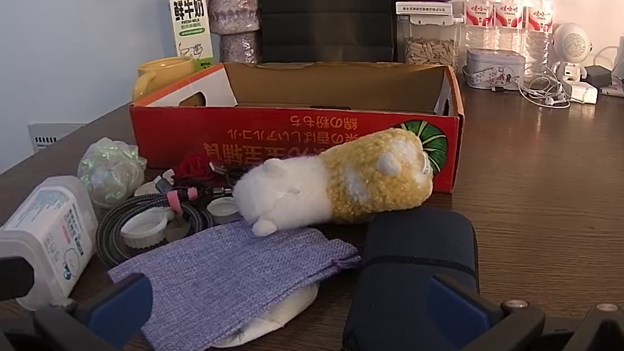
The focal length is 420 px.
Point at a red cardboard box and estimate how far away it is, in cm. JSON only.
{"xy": [237, 113], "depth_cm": 38.0}
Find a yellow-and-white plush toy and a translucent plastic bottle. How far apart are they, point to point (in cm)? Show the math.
Yellow-and-white plush toy: pixel (381, 171), depth ≈ 24.7 cm
Translucent plastic bottle: pixel (478, 9), depth ≈ 70.6 cm
Difference in the image plane ≈ 44.7 cm
Depth difference = 70.6 - 24.7 = 45.9 cm
Straight-line distance = sqrt(difference in the image plane^2 + depth difference^2) = sqrt(44.7^2 + 45.9^2) = 64.1 cm
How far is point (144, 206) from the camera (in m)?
0.32
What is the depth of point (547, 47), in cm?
69.4
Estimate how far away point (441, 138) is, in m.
0.33
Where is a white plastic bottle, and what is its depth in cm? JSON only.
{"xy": [52, 228], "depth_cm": 24.0}
